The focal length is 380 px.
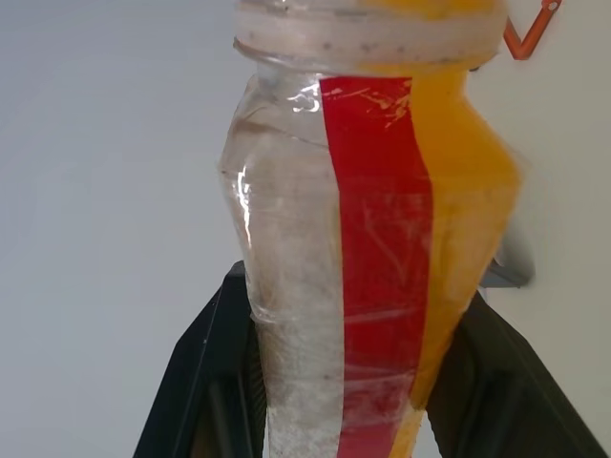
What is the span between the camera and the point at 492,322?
66mm

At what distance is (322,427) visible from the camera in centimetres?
7.6

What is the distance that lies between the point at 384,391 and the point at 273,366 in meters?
0.021

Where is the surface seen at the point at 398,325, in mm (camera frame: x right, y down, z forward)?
(15, 15, 61)

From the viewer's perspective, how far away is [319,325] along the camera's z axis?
0.202 feet

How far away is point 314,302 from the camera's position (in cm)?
6.0

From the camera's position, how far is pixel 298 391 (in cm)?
7.1

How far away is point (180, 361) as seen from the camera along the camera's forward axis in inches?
2.42

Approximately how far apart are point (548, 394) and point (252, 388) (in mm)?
50

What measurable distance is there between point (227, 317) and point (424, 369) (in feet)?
0.119

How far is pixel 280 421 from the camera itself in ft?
0.259

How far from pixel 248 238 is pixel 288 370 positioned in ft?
0.084

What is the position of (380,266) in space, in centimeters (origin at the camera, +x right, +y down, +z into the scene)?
(1.1, 0.5, 5.8)

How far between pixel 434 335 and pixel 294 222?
0.031m

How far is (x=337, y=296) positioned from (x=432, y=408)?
0.124ft

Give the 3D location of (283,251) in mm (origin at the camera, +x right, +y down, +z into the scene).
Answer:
(-4, 3, 59)

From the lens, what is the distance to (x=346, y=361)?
0.064 meters

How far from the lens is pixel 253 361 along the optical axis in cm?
6.7
